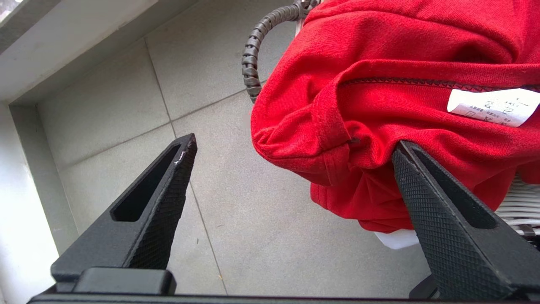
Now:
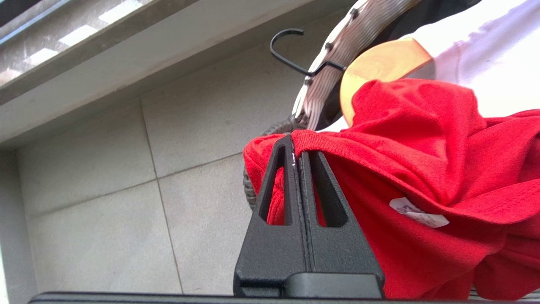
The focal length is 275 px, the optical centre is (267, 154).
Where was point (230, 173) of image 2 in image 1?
[243, 109]
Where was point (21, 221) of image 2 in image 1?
[53, 172]
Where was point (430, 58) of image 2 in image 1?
out of view
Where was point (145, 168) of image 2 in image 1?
[158, 112]
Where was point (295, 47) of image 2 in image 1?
out of view
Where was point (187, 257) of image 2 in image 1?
[207, 197]
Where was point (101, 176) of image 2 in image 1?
[118, 124]
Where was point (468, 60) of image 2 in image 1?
out of view
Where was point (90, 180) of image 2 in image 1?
[108, 129]
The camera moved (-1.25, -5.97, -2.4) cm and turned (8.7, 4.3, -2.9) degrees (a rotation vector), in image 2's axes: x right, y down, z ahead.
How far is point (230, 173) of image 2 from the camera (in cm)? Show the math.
Match in image 1: (243, 109)
Lens distortion: small
Corrected for the turn = (243, 109) rotated by (-8.7, -4.3, 2.9) degrees = (224, 149)
Disparity in y = 149 − 173 = -24 px
Pixels from centre = 149 − 154 = -5 px
Depth = (focal length × move down − pixels from centre × move ahead) ÷ disparity = (275 × (-5.97) − (-5) × (-2.4)) ÷ (-24) = (-1641.75 − 12) ÷ (-24) = -1653.75 ÷ (-24) = 68.9 cm
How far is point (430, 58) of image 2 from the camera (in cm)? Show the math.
Match in image 1: out of view, so can't triangulate
Depth ≈ 25.4 cm
